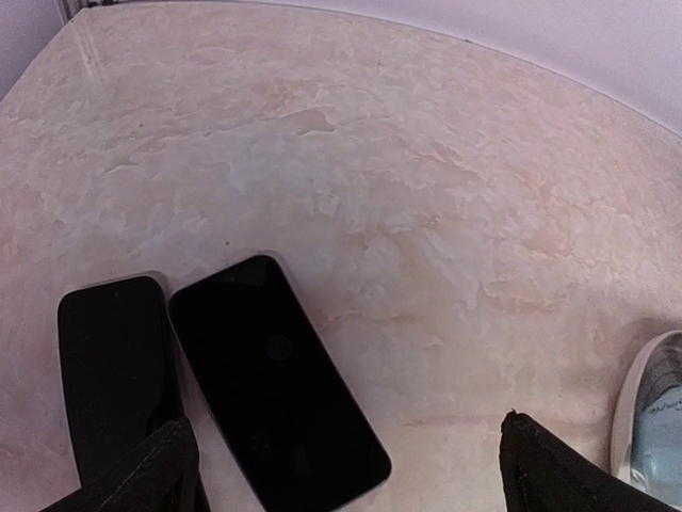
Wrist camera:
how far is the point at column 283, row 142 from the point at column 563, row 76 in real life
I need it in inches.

They're about 16.4 in apart.

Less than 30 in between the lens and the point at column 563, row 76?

yes

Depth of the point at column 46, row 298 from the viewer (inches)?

Maybe 7.5 in.

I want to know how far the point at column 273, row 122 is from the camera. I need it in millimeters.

I'd say 276 mm.

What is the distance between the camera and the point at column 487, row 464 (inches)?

Roughly 7.5 in from the viewpoint.

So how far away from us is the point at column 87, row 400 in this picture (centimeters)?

16.5 cm from the camera.

